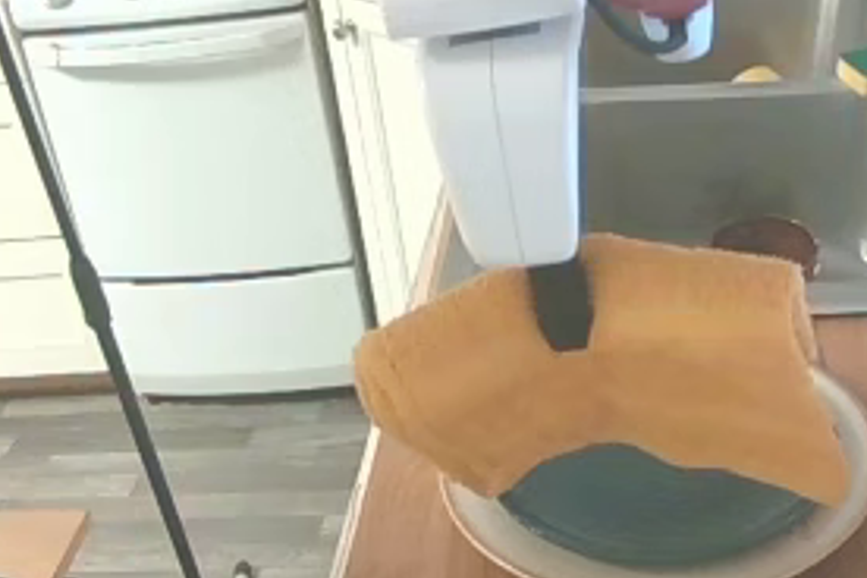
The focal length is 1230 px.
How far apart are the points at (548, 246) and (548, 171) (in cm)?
2.8
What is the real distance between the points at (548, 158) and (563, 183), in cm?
1.0
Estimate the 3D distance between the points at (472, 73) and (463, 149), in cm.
2.4
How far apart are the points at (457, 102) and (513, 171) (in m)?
0.028
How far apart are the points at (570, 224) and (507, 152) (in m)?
0.032
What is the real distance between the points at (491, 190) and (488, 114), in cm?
2.5
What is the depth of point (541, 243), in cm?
40.4
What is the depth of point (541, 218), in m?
0.399
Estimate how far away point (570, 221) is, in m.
0.400
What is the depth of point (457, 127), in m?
0.388
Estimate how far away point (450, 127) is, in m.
0.388
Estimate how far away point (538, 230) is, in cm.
40.2
